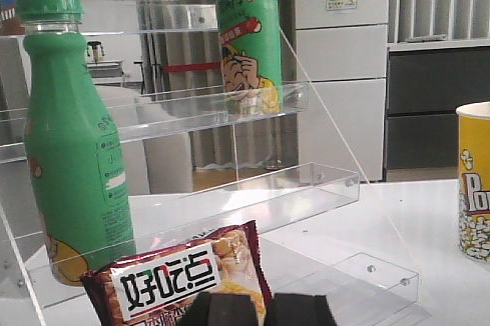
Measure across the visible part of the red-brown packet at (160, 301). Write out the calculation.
True size ~ 13.1 cm
Edges: (101, 321), (260, 270)
Apparent size = sqrt((260 - 101)**2 + (321 - 270)**2) = 167 px
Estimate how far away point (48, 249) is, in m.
0.37
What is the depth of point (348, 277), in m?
0.58
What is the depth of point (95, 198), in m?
0.35
